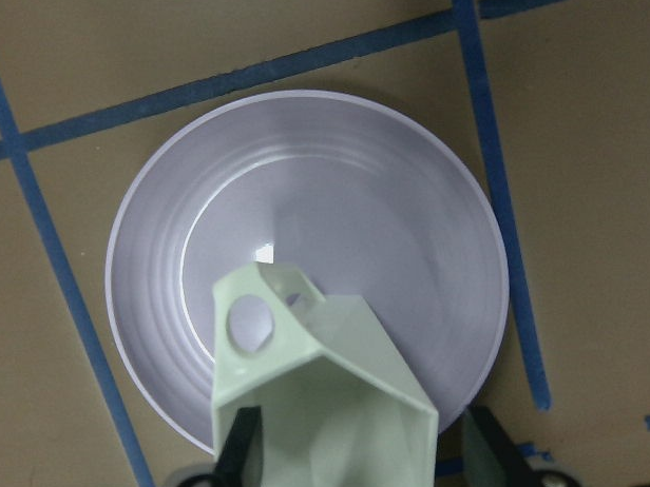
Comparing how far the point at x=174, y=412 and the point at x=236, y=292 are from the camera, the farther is the point at x=174, y=412.
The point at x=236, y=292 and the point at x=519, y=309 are 163 millimetres apart.
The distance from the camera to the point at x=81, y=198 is 260 millimetres.
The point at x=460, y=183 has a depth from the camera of 236 millimetres.
